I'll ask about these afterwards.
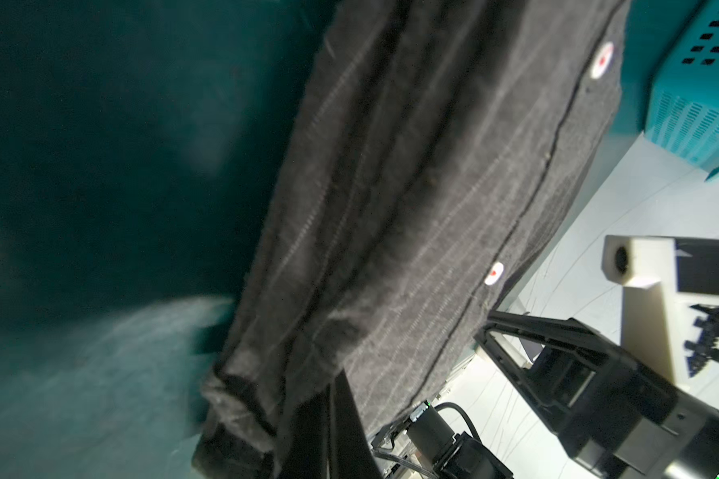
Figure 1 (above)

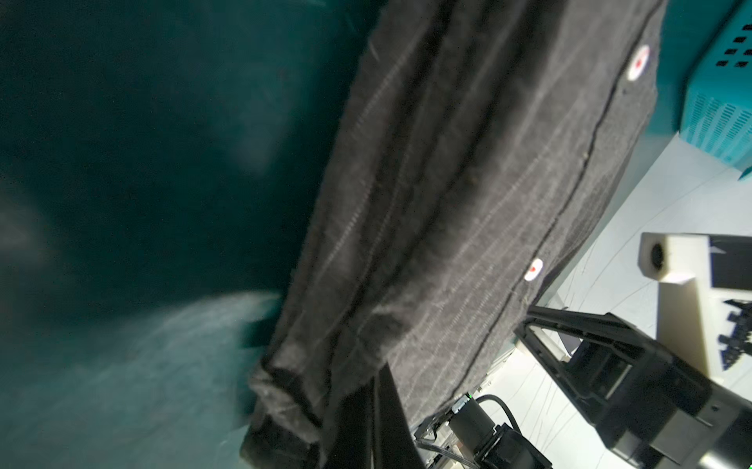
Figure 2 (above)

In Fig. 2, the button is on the right.
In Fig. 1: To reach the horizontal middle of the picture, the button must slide left.
